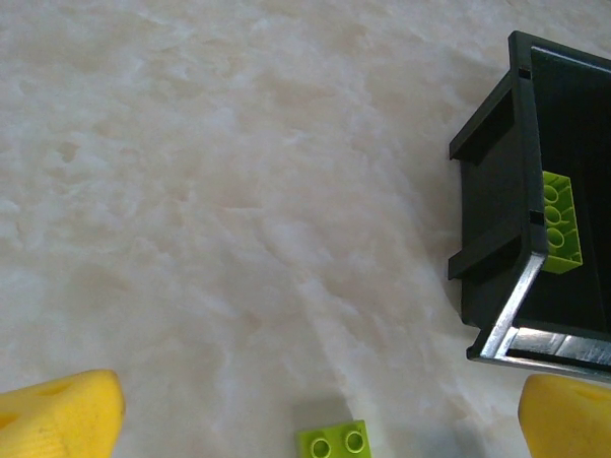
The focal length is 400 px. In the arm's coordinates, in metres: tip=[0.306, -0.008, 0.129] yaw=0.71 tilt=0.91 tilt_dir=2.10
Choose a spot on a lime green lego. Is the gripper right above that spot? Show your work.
Lime green lego: pixel (335, 454)
Going straight down, the gripper lands at: (266, 412)
Error right in the image ~ 0.030 m
Error up in the image ~ -0.018 m
Image right, in the arm's axes = (cos(yaw), sin(yaw)) = (cos(0.71), sin(0.71)) = (0.758, 0.652)
Image up, in the arm's axes = (-sin(yaw), cos(yaw)) = (-0.652, 0.758)
Move = error right * image right + error up * image up = 0.030 * (0.758, 0.652) + (-0.018) * (-0.652, 0.758) = (0.034, 0.006) m
New position = tip + move = (0.306, -0.008) + (0.034, 0.006) = (0.340, -0.002) m
Length of the move = sqrt(0.034**2 + 0.006**2) = 0.035 m
Lined up (within 0.02 m)? 0.035 >= 0.02, so no
